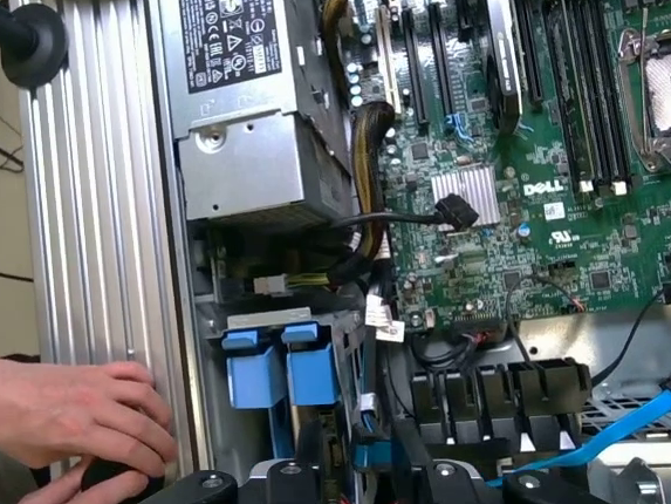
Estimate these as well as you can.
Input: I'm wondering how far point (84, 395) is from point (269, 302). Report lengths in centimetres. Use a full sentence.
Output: The distance of point (269, 302) from point (84, 395) is about 19.2cm.
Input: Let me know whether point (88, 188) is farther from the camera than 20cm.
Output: Yes.
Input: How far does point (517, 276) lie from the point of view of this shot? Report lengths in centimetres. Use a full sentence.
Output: From where the picture was taken, point (517, 276) is about 33.8cm away.
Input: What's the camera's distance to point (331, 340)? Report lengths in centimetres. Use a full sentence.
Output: From the look of it, point (331, 340) is 22.5cm from the camera.
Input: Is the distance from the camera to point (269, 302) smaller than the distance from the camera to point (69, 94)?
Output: Yes.
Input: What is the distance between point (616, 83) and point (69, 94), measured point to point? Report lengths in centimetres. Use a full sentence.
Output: The vector from point (616, 83) to point (69, 94) has a length of 48.3cm.
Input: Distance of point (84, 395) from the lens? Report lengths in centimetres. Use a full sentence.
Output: Seen from the camera, point (84, 395) lies at a depth of 36.2cm.
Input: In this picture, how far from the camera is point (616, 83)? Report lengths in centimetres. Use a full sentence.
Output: Point (616, 83) appears at a camera distance of 32.8cm.
